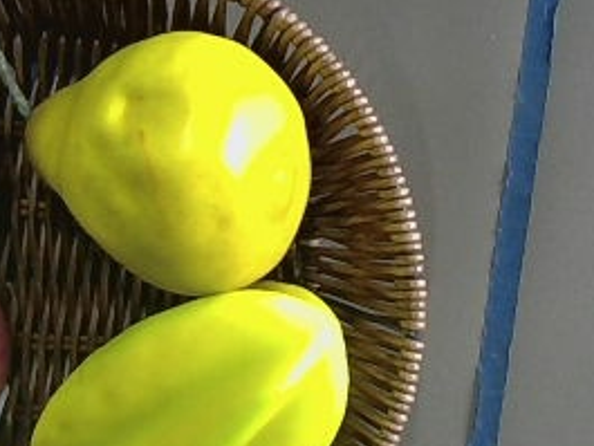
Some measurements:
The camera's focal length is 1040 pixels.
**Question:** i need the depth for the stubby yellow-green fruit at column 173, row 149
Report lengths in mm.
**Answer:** 265 mm

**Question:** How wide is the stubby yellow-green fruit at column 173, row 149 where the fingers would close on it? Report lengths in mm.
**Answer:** 66 mm

